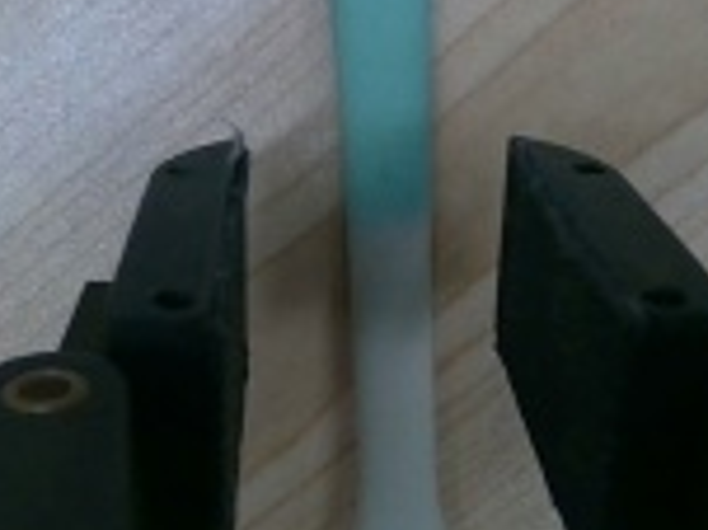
Comparing how far the spot at <494, 415> and the spot at <560, 457> are from the camera, the farther is the spot at <494, 415>.
Of the spot at <325, 86> and the spot at <588, 311>, the shallower in depth is the spot at <588, 311>.
The spot at <494, 415> lies at a distance from the spot at <180, 410> of about 6 cm.
The photo places the spot at <696, 16> at a depth of 12 cm.
From the look of it, the spot at <180, 410> is 7 cm from the camera.
The spot at <321, 340> appears at a camera distance of 12 cm.
